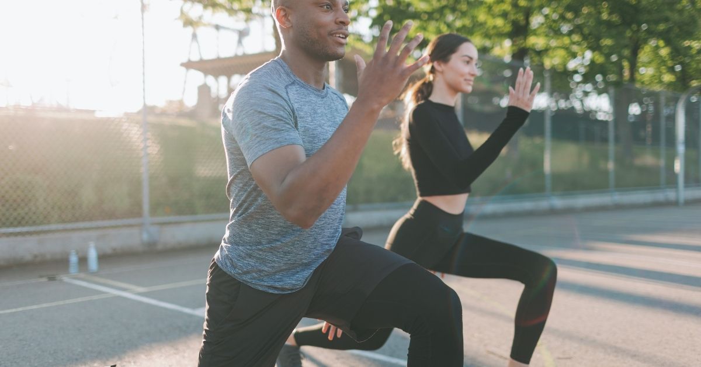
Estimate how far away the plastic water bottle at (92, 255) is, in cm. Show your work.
Edges: (91, 241), (93, 272)
Physical size: about 38.3 cm
Size in the image = sqrt((93 - 91)^2 + (272 - 241)^2) = 31 px
Focal length: about 620 px
Distance from the camera = focal length * physical size / size in the image = 620 * 38.3 / 31 = 766.0 cm
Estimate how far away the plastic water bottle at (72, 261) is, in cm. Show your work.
Edges: (73, 249), (73, 274)
Physical size: about 29.0 cm
Size in the image = 274 - 249 = 25 px
Distance from the camera = focal length * physical size / size in the image = 620 * 29.0 / 25 = 719.2 cm
